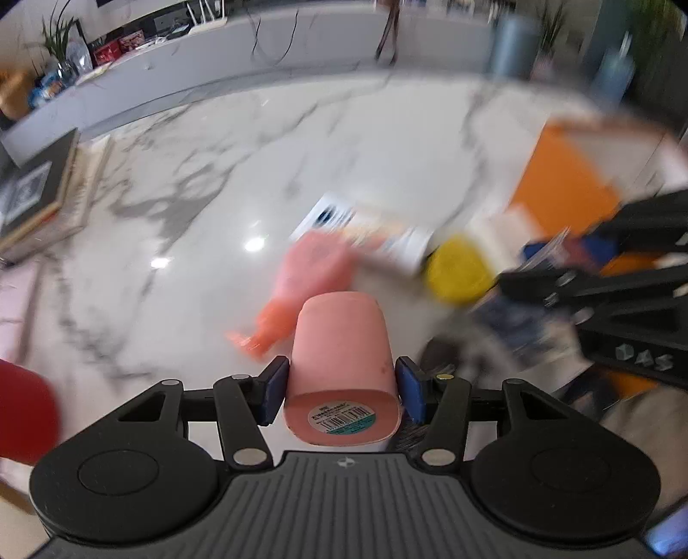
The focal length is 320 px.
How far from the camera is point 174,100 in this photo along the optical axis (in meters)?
1.29

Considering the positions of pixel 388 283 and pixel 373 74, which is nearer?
pixel 388 283

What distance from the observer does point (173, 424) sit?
0.224 ft

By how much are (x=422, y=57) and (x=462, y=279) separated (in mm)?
1734

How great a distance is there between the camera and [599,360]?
0.285 ft

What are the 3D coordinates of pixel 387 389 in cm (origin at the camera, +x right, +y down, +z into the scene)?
(1.7, 4.3, 12.8)

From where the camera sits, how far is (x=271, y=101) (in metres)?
0.43

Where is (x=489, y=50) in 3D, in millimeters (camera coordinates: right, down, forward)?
(825, -1363, 1340)

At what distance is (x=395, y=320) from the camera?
0.824 feet

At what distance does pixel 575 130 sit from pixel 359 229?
0.772 feet

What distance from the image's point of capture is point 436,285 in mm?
246

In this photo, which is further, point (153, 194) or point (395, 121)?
point (395, 121)

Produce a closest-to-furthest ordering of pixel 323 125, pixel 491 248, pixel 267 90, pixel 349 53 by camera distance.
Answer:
pixel 491 248 < pixel 323 125 < pixel 267 90 < pixel 349 53

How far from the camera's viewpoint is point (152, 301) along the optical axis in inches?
10.27

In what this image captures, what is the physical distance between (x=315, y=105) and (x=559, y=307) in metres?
0.43

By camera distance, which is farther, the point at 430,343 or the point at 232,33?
the point at 232,33

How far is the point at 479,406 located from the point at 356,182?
0.28 meters

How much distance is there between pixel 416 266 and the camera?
245mm

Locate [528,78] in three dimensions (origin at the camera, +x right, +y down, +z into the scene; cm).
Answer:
(103.5, -117.9, 132.0)

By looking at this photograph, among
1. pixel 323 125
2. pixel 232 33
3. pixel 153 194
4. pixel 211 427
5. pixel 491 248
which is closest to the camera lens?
pixel 211 427

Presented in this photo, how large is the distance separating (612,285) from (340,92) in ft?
1.55

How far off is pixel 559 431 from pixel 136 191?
1.490ft

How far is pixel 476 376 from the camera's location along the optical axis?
0.741ft
